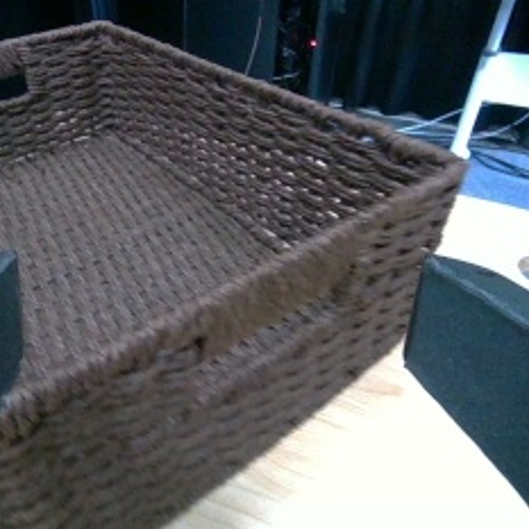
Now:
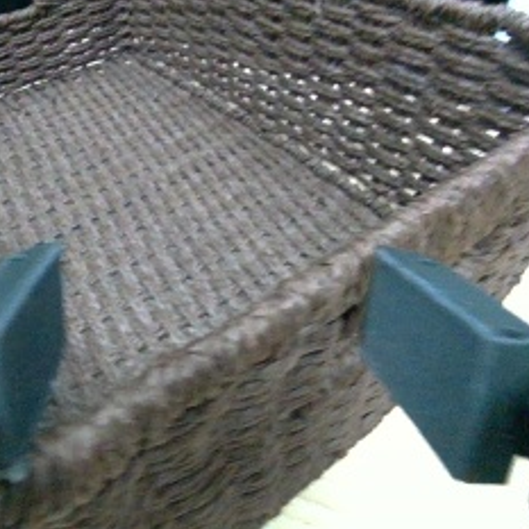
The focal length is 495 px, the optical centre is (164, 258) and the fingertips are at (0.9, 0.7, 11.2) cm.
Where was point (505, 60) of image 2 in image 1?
[375, 158]
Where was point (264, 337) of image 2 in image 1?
[124, 354]
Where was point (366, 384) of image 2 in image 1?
[250, 405]
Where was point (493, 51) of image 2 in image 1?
[368, 151]
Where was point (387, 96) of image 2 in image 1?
[303, 179]
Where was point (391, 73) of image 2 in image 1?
[304, 162]
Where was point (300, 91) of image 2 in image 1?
[243, 171]
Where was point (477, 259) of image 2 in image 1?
[335, 311]
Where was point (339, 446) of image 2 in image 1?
[235, 457]
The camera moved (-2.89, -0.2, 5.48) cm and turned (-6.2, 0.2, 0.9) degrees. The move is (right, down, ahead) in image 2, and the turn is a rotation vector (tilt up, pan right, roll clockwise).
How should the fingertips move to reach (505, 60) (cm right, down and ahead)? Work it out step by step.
Match in image 1: (375, 158)
Lens distortion: small
With the camera's turn undone = (375, 158) rotated by (6.2, -0.2, -0.9) degrees = (377, 98)
Parallax in x = 377 − 505 = -128 px
Pixels from centre = 377 − 164 = 213 px
Depth = (focal length × move right − pixels from centre × move ahead) ÷ parallax = (495 × (-2.89) − 213 × 5.48) ÷ (-128) = (-1430.55 − 1167.24) ÷ (-128) = -2597.79 ÷ (-128) = 20.3 cm
Right of the camera = (x − centre x) × depth ÷ focal length = (505 − 164) × 20.3 ÷ 495 = 14.0 cm
Down from the camera = (y − centre y) × depth ÷ focal length = (60 − 258) × 20.3 ÷ 495 = -8.1 cm
Offset = (right, down, depth) − fingertips = (14.0, -8.1, 20.3) − (0.9, 0.7, 11.2) = (13.1, -8.8, 9.1) cm
If I closed now, would that point be between the fingertips? no
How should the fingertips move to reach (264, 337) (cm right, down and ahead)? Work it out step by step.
Match in image 1: (124, 354)
Lens distortion: small
With the camera's turn undone = (124, 354) rotated by (6.2, -0.2, -0.9) degrees = (124, 300)
Parallax in x = 124 − 264 = -140 px
Pixels from centre = 124 − 164 = -40 px
Depth = (focal length × move right − pixels from centre × move ahead) ÷ parallax = (495 × (-2.89) − (-40) × 5.48) ÷ (-140) = (-1430.55 − (-219.2)) ÷ (-140) = -1211.35 ÷ (-140) = 8.7 cm
Right of the camera = (x − centre x) × depth ÷ focal length = (264 − 164) × 8.7 ÷ 495 = 1.8 cm
Down from the camera = (y − centre y) × depth ÷ focal length = (337 − 258) × 8.7 ÷ 495 = 1.4 cm
Offset = (right, down, depth) − fingertips = (1.8, 1.4, 8.7) − (0.9, 0.7, 11.2) = (0.9, 0.7, -2.5) cm
If I closed now, would that point be between the fingertips? maybe
